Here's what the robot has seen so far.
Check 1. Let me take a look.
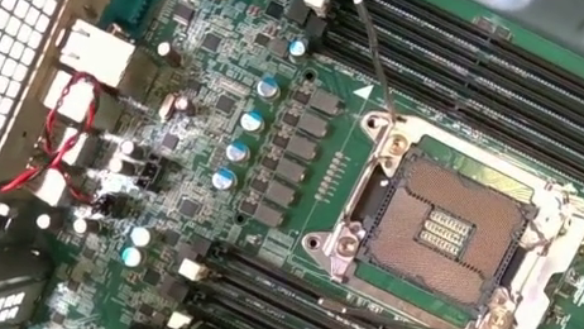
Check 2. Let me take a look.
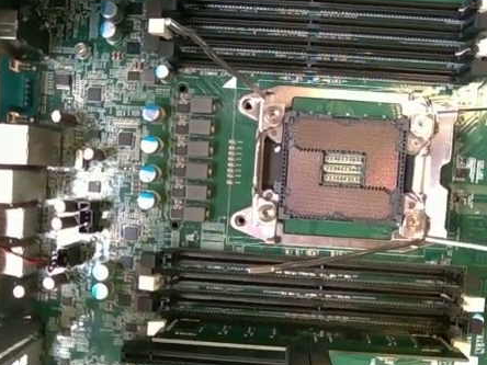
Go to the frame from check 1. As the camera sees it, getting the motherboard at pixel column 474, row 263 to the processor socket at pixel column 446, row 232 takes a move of 0.4 in left, 0.5 in up and 0.0 in forward.
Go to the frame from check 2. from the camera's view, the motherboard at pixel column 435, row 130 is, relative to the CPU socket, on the right.
